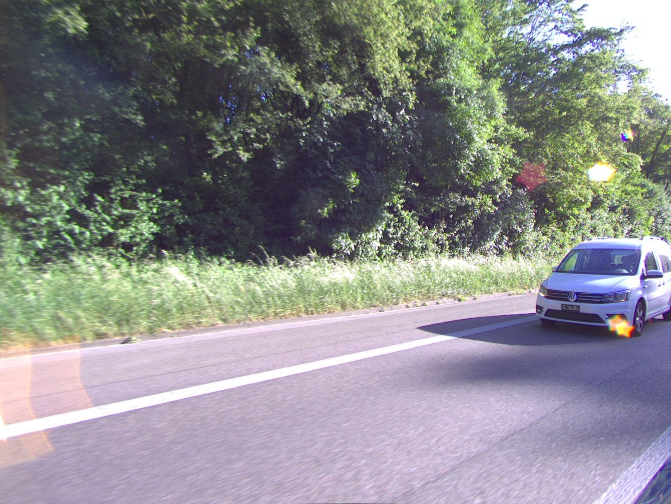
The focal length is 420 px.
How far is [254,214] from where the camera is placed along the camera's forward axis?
1242 centimetres

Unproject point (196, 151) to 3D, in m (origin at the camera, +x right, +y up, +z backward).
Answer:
(-3.94, 2.75, -11.96)

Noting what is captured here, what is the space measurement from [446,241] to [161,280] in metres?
13.2

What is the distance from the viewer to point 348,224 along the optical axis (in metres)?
13.3

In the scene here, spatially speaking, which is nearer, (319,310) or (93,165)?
(319,310)

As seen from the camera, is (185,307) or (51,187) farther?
(51,187)

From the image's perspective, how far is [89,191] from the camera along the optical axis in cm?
1150

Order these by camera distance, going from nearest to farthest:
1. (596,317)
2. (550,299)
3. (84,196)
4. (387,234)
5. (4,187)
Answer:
(596,317)
(550,299)
(4,187)
(84,196)
(387,234)

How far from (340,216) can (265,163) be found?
9.32ft

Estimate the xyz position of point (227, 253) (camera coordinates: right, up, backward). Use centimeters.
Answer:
(-299, -4, -1168)

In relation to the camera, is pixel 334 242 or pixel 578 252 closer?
pixel 578 252

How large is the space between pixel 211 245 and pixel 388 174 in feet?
19.7

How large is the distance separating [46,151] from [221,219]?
4.24m

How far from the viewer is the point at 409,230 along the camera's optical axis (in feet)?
53.3

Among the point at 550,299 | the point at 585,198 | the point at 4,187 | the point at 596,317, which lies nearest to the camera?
the point at 596,317

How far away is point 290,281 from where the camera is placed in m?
9.30

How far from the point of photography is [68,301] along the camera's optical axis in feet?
22.7

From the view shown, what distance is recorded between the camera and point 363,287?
34.3 feet

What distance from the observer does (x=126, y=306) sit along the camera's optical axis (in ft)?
24.0

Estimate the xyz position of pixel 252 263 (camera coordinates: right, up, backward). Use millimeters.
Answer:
(-2392, -310, -12140)

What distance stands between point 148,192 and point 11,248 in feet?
9.70

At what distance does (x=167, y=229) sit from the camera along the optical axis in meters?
11.0

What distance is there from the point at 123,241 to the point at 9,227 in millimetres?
2364
